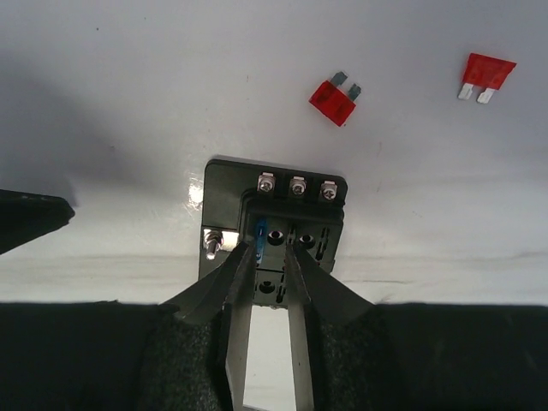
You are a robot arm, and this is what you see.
<question>distance from the spot at pixel 264,209 to the spot at pixel 497,258 in m? Round it. Leave out the unit.</question>
<answer>0.14</answer>
<question>distance from the spot at pixel 83,162 to the spot at pixel 97,282 in m? Round it. Leave out the unit.</question>
<answer>0.08</answer>
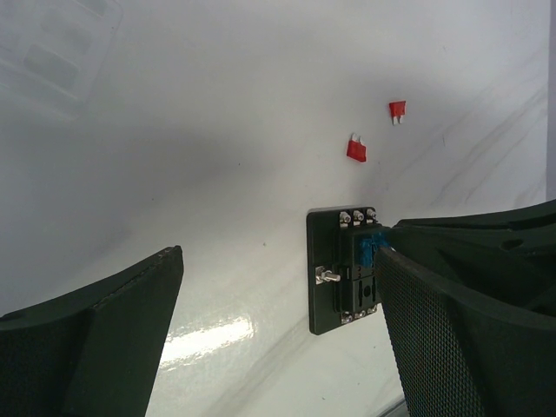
<question>distance from the spot at pixel 180,12 to the spot at pixel 177,221 in m? Round it. Leave out the unit.</question>
<answer>0.11</answer>
<question>distance from the spot at pixel 81,195 to the spot at pixel 162,221 in m? Round it. Leave out the unit.</question>
<answer>0.04</answer>
